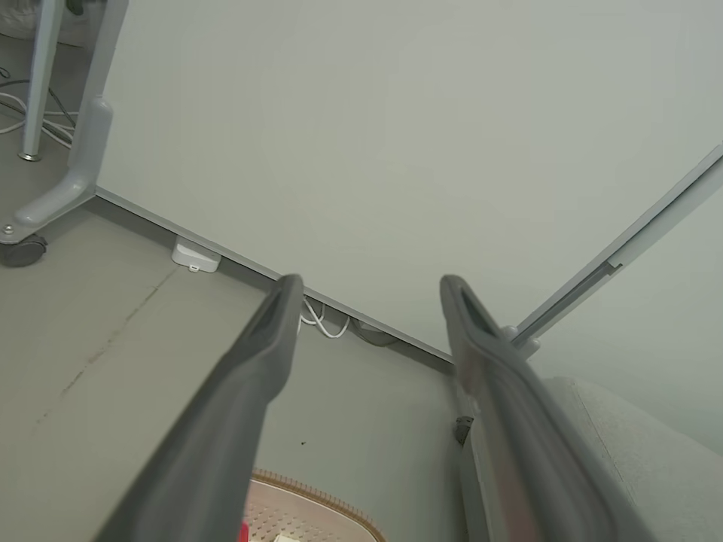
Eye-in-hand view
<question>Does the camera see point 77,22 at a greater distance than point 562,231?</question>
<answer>yes</answer>
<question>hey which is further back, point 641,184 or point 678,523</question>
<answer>point 641,184</answer>
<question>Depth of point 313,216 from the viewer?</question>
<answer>about 73.7cm</answer>
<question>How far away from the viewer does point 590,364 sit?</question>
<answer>about 94.8cm</answer>
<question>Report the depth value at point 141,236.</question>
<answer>about 79.7cm</answer>
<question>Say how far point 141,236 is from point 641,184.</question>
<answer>about 101.5cm</answer>
